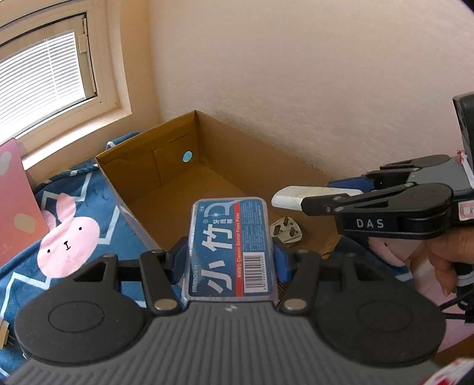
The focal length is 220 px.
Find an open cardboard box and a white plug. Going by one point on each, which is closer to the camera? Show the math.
Open cardboard box: pixel (174, 189), depth ≈ 42.9 cm
White plug: pixel (286, 232), depth ≈ 33.3 cm
Comparison: 33.3 < 42.9
Answer: white plug
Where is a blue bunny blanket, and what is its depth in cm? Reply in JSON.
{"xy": [71, 236], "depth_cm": 33.6}
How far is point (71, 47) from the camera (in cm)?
37.2
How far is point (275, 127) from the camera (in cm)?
36.0
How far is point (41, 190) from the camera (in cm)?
37.2
